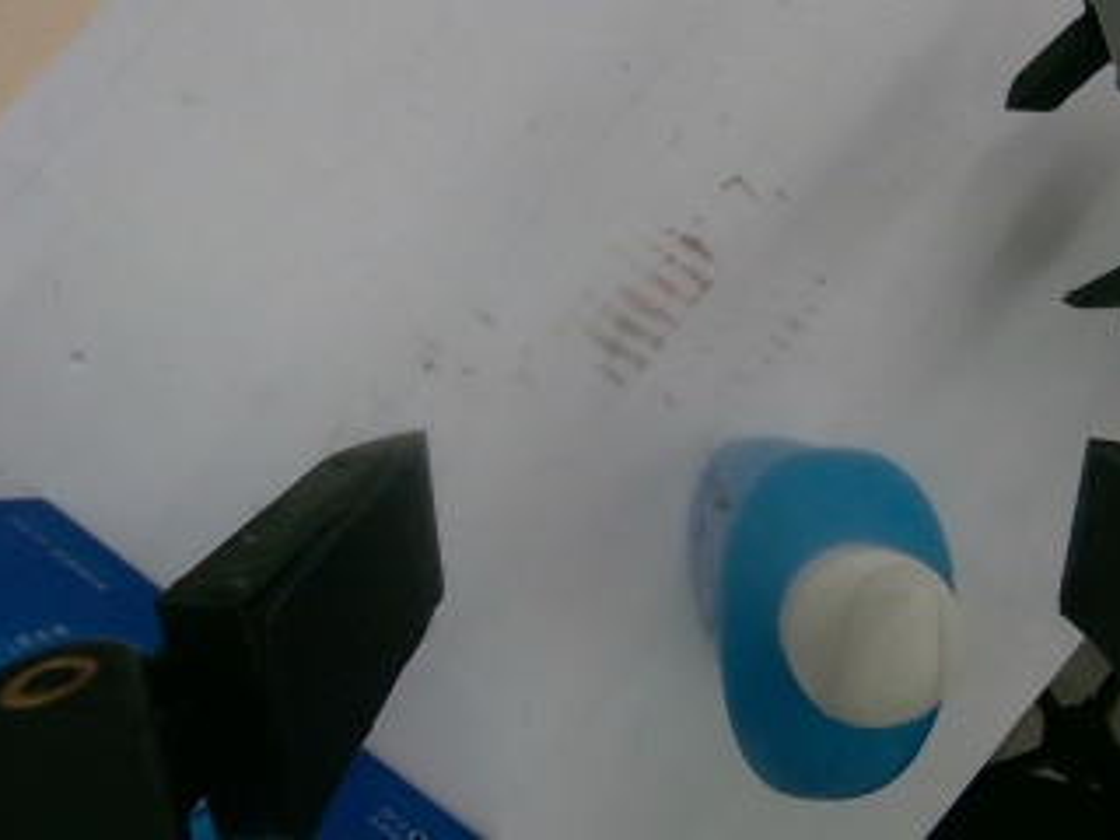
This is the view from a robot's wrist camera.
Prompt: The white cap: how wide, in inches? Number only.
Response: 1.2

